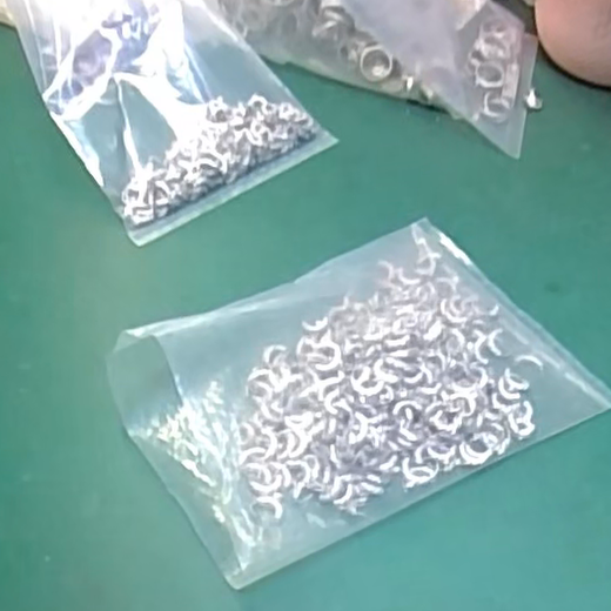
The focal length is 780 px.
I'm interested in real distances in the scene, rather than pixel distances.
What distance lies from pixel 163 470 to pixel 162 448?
1.2 centimetres

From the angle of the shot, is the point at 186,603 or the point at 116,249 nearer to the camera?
the point at 186,603

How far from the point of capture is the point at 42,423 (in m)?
0.347

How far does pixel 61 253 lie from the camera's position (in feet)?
1.393

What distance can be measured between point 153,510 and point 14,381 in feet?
0.310

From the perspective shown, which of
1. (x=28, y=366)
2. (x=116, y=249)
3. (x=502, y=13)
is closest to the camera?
(x=28, y=366)

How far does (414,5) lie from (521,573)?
0.375m

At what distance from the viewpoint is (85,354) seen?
14.76 inches

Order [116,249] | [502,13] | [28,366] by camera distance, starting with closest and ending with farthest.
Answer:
[28,366]
[116,249]
[502,13]

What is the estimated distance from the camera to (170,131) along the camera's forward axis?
456 millimetres

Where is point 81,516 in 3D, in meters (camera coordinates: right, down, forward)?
(-0.092, 0.087, 0.318)

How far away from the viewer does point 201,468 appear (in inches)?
13.04

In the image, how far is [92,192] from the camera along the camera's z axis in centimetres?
45.1

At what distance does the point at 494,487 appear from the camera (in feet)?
1.064

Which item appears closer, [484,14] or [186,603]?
[186,603]

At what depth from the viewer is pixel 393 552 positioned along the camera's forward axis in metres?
0.304

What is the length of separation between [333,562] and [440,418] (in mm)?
78

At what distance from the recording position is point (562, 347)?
1.245 ft

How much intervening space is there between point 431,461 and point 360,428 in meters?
0.038

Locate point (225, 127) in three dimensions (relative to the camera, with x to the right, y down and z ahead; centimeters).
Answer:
(-4.7, -10.3, 48.3)

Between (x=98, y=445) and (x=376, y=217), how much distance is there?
20.3 centimetres

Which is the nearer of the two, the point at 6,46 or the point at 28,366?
the point at 28,366

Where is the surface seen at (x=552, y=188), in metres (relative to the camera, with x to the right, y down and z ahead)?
(0.146, -0.067, 0.465)
